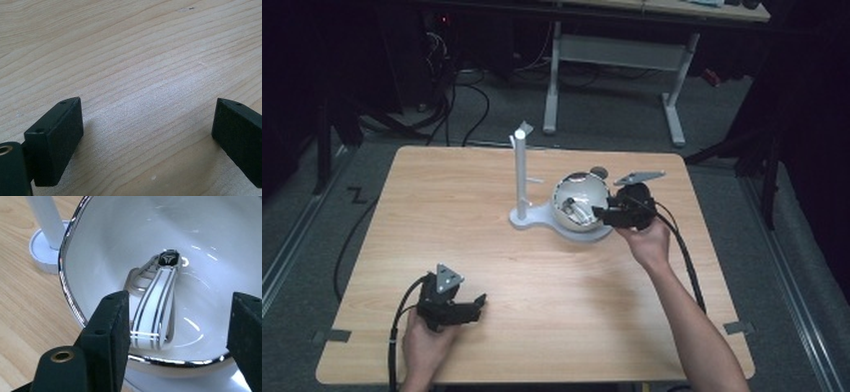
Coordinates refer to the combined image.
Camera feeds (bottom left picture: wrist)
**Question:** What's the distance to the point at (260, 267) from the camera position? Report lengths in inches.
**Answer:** approximately 6.3 in

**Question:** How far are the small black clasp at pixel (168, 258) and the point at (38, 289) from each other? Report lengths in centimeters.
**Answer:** approximately 13.0 cm

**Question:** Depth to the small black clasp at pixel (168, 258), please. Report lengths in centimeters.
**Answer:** approximately 20.1 cm

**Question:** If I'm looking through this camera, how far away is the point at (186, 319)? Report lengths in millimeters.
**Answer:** approximately 198 mm

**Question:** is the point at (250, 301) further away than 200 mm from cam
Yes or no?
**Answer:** no

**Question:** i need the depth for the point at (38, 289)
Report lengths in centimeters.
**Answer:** approximately 25.8 cm

